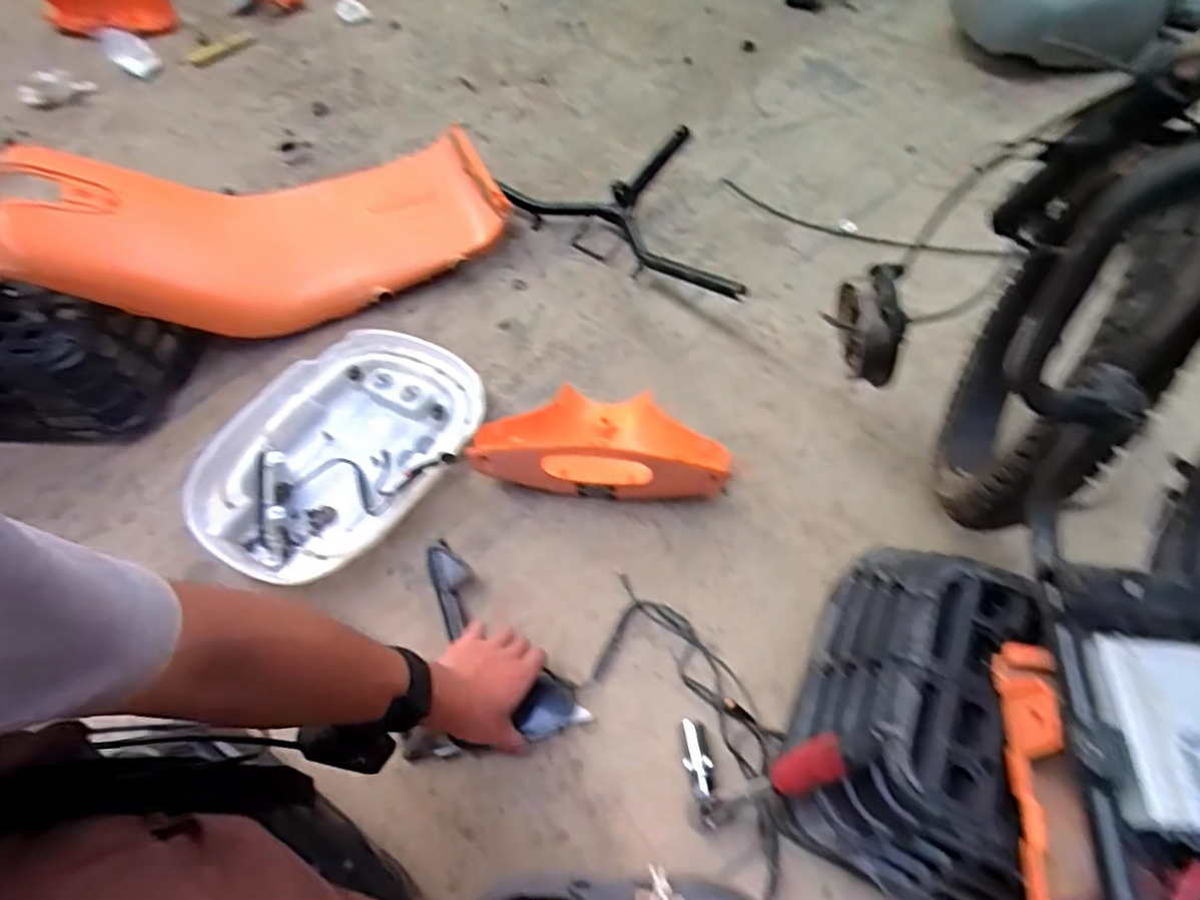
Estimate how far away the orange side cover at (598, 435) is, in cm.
77.0
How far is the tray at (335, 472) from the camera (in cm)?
78.3
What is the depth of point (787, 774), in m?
0.493
